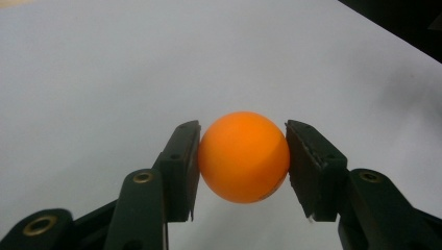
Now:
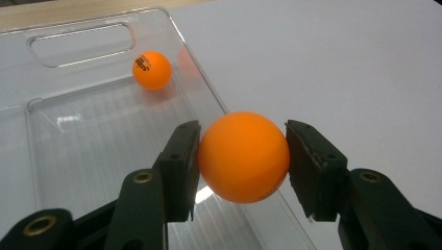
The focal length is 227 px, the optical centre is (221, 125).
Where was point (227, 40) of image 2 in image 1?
[46, 58]
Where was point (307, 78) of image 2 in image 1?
[159, 91]
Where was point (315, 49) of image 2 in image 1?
[172, 49]
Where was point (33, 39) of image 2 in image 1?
out of view
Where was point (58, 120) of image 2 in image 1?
out of view
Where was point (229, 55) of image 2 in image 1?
[47, 81]
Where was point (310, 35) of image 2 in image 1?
[166, 33]
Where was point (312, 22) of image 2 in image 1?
[170, 15]
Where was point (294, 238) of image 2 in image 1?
out of view
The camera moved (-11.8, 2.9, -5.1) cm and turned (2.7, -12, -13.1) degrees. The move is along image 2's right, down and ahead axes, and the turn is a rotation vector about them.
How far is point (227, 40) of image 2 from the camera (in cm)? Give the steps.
Match in image 1: (46, 58)
Lens distortion: small
Without the rotation = (46, 58) rotated by (-2.7, 12, 13.1) degrees = (129, 48)
Disparity in x = 129 - 227 = -98 px
Pixels from centre = 129 - 221 = -92 px
Depth = (focal length × move right - pixels from centre × move ahead) / disparity = (227 × (-11.8) - (-92) × (-5.1)) / (-98) = (-2678.6 - 469.2) / (-98) = -3147.8 / (-98) = 32.1 cm
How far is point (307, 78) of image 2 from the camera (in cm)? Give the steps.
Match in image 1: (159, 91)
Lens distortion: small
Without the rotation = (159, 91) rotated by (-2.7, 12, 13.1) degrees = (216, 95)
Disparity in x = 216 - 307 = -91 px
Pixels from centre = 216 - 221 = -5 px
Depth = (focal length × move right - pixels from centre × move ahead) / disparity = (227 × (-11.8) - (-5) × (-5.1)) / (-91) = (-2678.6 - 25.5) / (-91) = -2704.1 / (-91) = 29.7 cm
